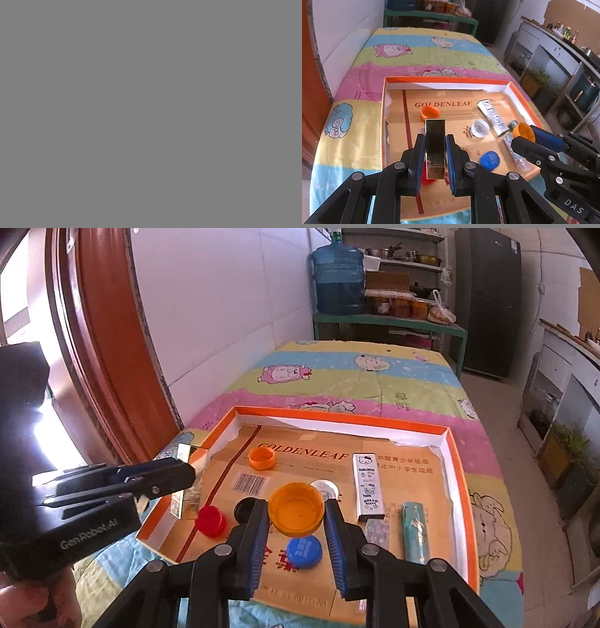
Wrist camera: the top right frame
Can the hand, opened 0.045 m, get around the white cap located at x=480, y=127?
yes
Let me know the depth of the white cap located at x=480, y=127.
approximately 0.221 m
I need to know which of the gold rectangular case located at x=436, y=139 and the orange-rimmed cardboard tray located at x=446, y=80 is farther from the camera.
the orange-rimmed cardboard tray
